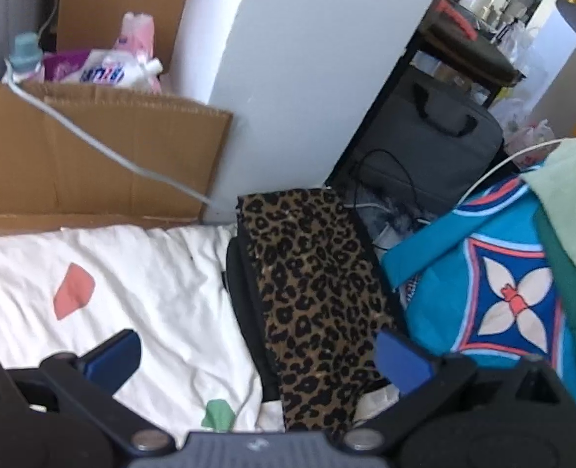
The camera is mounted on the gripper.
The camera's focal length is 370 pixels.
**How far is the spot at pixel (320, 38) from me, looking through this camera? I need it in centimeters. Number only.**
39.1

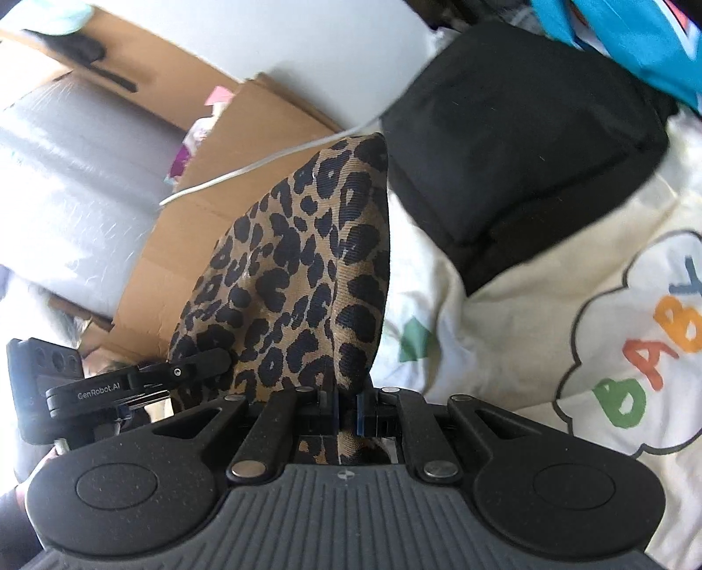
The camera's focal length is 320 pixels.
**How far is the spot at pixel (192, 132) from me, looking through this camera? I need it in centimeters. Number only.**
43.6

